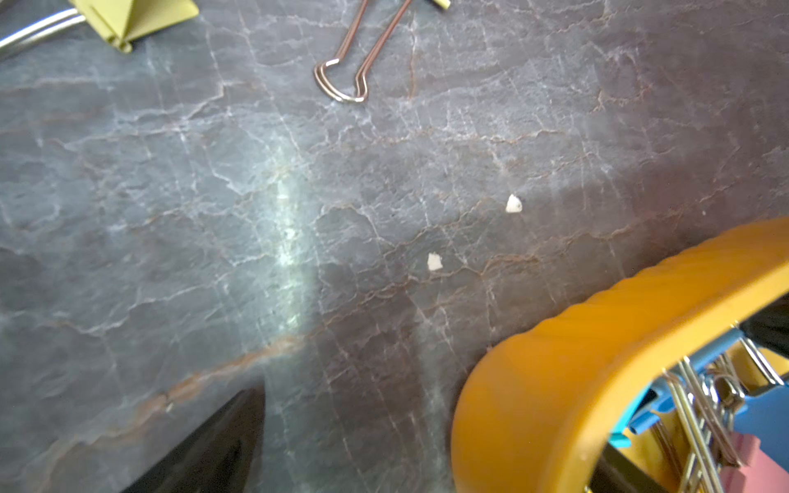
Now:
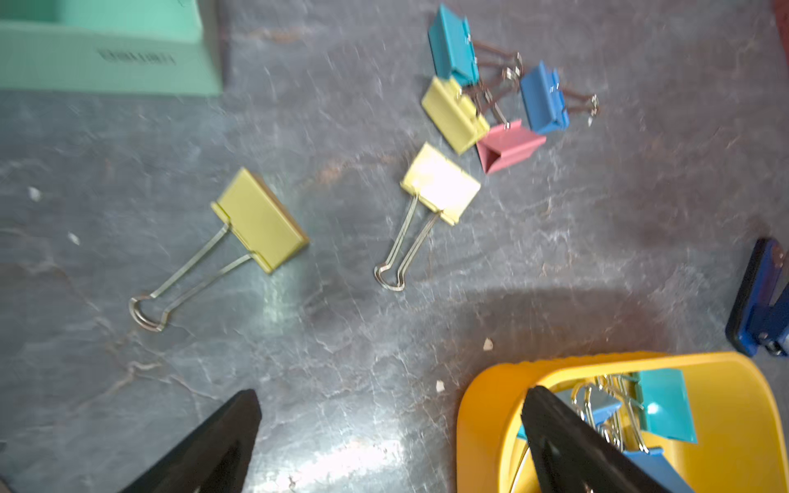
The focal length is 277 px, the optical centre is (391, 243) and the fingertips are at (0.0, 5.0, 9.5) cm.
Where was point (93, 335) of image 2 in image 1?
out of view
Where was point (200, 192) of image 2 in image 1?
out of view
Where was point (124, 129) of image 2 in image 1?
out of view
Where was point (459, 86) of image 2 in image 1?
out of view
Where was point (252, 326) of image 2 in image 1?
[92, 140]
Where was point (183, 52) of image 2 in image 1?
out of view
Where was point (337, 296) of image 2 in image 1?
[251, 107]
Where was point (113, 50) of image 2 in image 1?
out of view
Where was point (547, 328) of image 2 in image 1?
[609, 186]
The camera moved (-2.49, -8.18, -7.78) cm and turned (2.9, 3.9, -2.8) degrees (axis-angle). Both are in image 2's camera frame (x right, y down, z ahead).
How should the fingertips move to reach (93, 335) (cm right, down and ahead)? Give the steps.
In image 1: out of view, so can't triangulate
Depth ≈ 14.6 cm
Right of the camera ≈ -15.8 cm
Down from the camera ≈ 4.5 cm
From the fingertips = (right, down, depth) - fingertips = (-15.8, 4.5, 14.6) - (0.0, 5.0, 9.5) = (-15.8, -0.5, 5.1) cm
If I closed now, would that point be between the fingertips? no
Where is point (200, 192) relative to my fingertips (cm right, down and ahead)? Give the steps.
In image 1: out of view, so can't triangulate
Depth ≈ 17.1 cm
Right of the camera = (x - centre x) * depth / focal length = (200 - 391) * 17.1 / 277 = -11.8 cm
Down from the camera = (y - centre y) * depth / focal length = (192 - 243) * 17.1 / 277 = -3.1 cm
From the fingertips = (right, down, depth) - fingertips = (-11.8, -3.1, 17.1) - (0.0, 5.0, 9.5) = (-11.8, -8.1, 7.6) cm
If I closed now, would that point be between the fingertips? no
